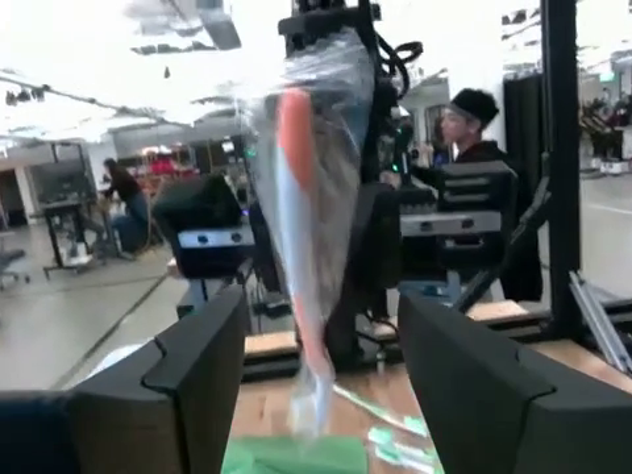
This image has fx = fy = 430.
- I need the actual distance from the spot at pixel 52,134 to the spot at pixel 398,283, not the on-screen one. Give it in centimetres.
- 582.4 cm
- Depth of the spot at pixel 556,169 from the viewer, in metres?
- 0.652 m
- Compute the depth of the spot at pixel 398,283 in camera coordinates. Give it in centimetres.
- 22.2 cm
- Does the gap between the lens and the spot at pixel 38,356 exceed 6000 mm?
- No
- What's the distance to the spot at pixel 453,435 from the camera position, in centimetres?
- 8.0 cm
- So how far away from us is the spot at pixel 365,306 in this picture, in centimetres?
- 21.2 cm
